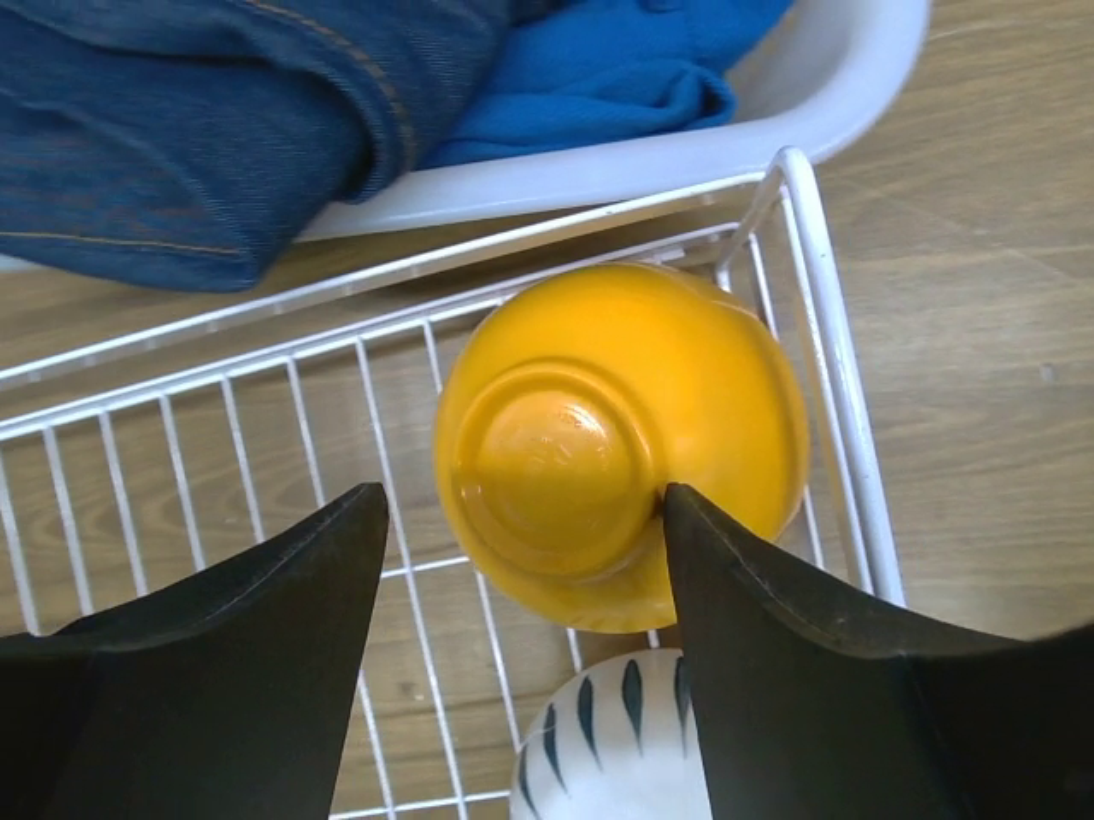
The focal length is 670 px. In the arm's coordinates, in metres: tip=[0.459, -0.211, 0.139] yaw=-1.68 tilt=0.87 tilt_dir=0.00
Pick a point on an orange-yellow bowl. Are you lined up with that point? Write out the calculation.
Orange-yellow bowl: pixel (612, 383)
Spot straight below the gripper: (523, 502)
Error right in the image: about 0.019 m
Error up in the image: about 0.025 m
Image right, in the arm's axes = (cos(yaw), sin(yaw)) = (cos(-1.68), sin(-1.68)) = (-0.109, -0.994)
Image up, in the arm's axes = (-sin(yaw), cos(yaw)) = (0.994, -0.109)
Move = error right * image right + error up * image up = 0.019 * (-0.109, -0.994) + 0.025 * (0.994, -0.109) = (0.023, -0.022) m
Target = tip + move = (0.459, -0.211) + (0.023, -0.022) = (0.482, -0.233) m
Length of the move = sqrt(0.023^2 + (-0.022)^2) = 0.032 m
Lined up (within 0.02 m)? 0.032 >= 0.02, so no
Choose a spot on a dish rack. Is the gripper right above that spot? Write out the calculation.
Dish rack: pixel (161, 448)
Spot straight below the gripper: (523, 502)
Error right in the image: about -0.186 m
Error up in the image: about 0.005 m
Image right, in the arm's axes = (cos(yaw), sin(yaw)) = (cos(-1.68), sin(-1.68)) = (-0.109, -0.994)
Image up, in the arm's axes = (-sin(yaw), cos(yaw)) = (0.994, -0.109)
Move = error right * image right + error up * image up = -0.186 * (-0.109, -0.994) + 0.005 * (0.994, -0.109) = (0.025, 0.184) m
Target = tip + move = (0.459, -0.211) + (0.025, 0.184) = (0.484, -0.027) m
Length of the move = sqrt(0.025^2 + 0.184^2) = 0.186 m
Lined up (within 0.02 m)? 0.186 >= 0.02, so no
